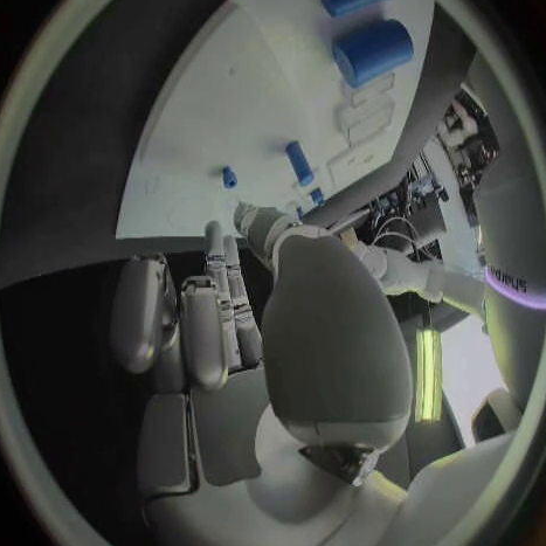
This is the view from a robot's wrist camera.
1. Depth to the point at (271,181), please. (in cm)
Depth: 22 cm.
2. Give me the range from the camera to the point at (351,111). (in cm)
It's about 13 cm away.
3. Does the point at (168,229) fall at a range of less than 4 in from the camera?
nope
